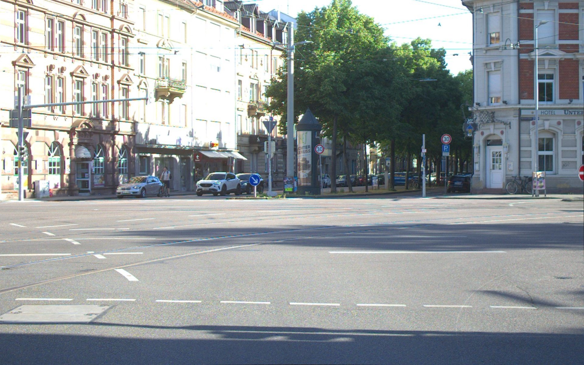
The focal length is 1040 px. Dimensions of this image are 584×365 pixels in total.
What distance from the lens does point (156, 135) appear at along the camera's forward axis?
78192 mm

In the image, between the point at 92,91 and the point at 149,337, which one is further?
the point at 92,91

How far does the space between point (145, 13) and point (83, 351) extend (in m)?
70.6

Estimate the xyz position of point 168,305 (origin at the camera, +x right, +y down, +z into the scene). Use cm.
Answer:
(-124, 128, 1063)

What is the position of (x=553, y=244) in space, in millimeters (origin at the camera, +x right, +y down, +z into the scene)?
(4767, 1180, 18834)

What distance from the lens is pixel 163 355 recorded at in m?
8.07

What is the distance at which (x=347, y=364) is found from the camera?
7.82 m

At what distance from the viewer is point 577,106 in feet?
188

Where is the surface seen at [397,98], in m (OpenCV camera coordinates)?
(7.64, -5.71, 74.39)

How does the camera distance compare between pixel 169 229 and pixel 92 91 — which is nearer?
pixel 169 229

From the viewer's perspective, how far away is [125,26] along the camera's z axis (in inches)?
2901

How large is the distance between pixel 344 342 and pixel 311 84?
60.4 meters

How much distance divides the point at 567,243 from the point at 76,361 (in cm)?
1305

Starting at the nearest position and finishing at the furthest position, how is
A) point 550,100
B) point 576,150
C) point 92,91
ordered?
point 576,150 → point 550,100 → point 92,91

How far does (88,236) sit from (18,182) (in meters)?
41.6

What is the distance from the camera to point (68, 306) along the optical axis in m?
10.5

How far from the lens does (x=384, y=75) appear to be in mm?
69649

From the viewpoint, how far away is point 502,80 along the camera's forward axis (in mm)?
58943

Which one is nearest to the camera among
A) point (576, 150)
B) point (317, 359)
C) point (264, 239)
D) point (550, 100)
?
point (317, 359)

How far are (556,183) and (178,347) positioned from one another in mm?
51433

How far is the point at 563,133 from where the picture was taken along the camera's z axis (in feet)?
190

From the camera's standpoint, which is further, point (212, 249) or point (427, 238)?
point (427, 238)

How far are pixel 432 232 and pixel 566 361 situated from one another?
1342cm
